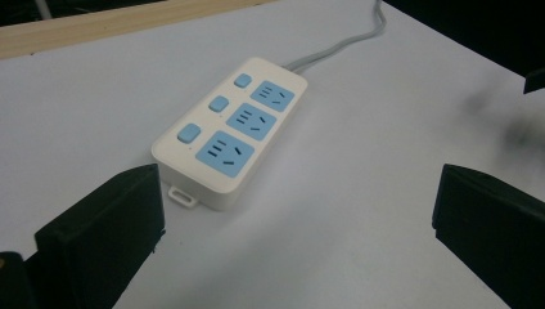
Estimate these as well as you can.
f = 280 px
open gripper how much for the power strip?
7.2 cm
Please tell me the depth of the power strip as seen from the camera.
22.6 cm
